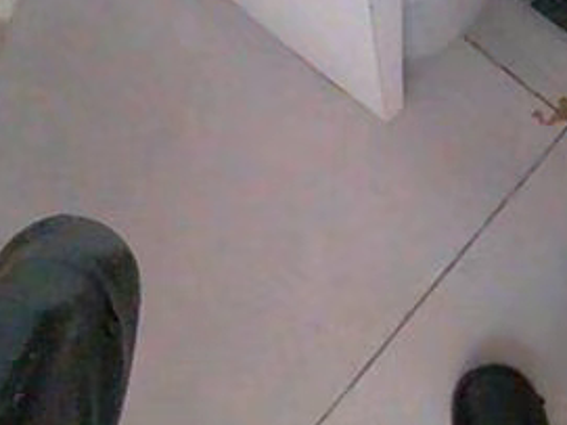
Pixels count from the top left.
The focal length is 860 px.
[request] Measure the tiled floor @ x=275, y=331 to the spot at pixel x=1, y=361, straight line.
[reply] 0.588 m
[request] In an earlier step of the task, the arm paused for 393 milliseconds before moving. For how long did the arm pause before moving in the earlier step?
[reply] The arm paused for 393 milliseconds.
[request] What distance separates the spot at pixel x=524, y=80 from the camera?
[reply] 0.624 m
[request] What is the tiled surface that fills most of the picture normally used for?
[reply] Walking and standing on
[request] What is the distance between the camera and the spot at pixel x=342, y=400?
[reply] 0.643 m
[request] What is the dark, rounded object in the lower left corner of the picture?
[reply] It appears to be one of the gripper's fingers.
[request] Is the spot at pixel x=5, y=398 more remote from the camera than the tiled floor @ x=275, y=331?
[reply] no
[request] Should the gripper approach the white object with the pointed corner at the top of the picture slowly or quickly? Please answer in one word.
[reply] Slowly
